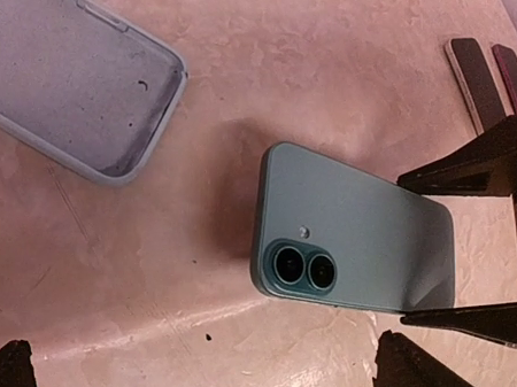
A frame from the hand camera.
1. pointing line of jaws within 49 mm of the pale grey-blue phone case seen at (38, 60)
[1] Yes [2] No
[2]
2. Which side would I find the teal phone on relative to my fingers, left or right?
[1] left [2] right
[2]
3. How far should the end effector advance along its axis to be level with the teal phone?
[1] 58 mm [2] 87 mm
[2]
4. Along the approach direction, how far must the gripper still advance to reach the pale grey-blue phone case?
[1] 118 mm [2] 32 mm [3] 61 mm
[1]
